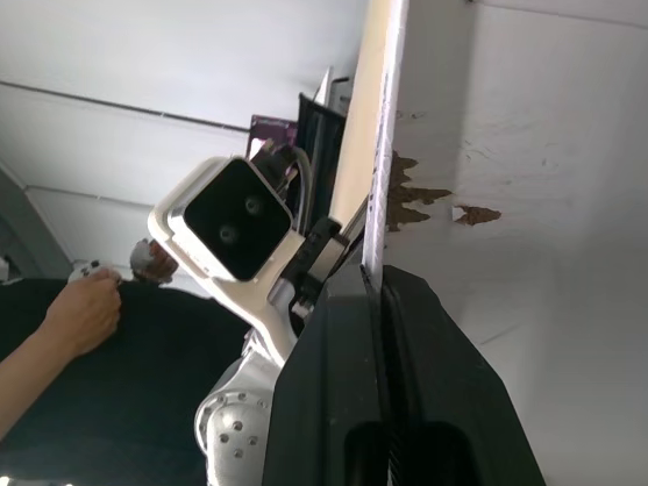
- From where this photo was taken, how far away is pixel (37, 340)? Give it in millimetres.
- 712mm.
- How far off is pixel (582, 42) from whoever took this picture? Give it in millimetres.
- 126mm.
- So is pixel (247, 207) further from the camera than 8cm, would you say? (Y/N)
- Y.
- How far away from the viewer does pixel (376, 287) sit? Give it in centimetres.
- 8.4cm.
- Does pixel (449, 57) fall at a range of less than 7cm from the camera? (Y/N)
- N.
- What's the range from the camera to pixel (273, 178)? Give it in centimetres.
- 20.5cm.
